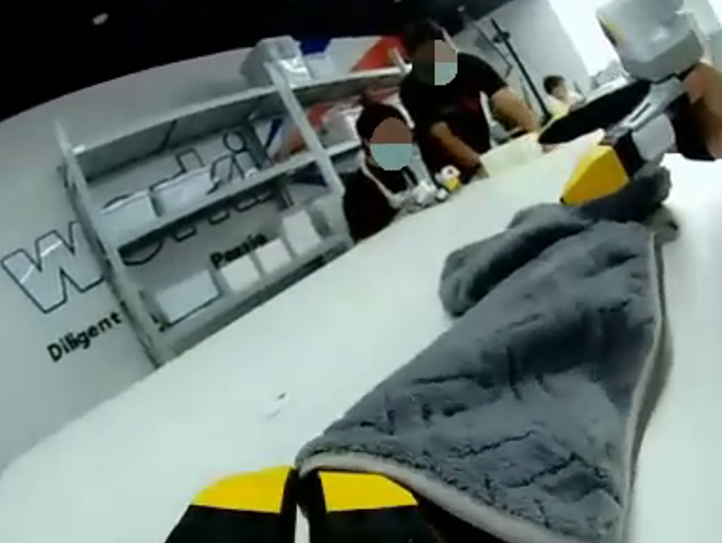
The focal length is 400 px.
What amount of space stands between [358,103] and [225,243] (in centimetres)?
214.1

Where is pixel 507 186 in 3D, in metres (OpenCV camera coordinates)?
(0.406, -0.232, 1.034)

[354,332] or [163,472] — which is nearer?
[163,472]

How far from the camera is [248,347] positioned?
2.226ft

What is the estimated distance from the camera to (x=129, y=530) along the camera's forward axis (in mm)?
241

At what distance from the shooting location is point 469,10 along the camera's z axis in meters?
4.900

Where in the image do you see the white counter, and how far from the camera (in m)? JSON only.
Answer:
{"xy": [254, 385], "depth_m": 0.480}

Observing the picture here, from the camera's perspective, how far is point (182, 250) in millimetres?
2555

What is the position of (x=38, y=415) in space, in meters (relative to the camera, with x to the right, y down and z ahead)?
(-1.881, 0.854, 1.691)

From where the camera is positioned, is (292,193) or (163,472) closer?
(163,472)

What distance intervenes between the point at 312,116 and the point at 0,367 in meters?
3.205

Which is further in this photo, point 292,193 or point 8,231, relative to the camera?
point 292,193

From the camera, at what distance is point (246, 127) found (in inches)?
119.34

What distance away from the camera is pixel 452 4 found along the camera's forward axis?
4528 mm

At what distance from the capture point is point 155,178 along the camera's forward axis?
98.53 inches

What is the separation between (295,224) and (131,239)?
1.155 metres

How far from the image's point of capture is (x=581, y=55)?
4.621 metres

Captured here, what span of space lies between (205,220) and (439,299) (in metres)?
2.552

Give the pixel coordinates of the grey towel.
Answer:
[547, 385]
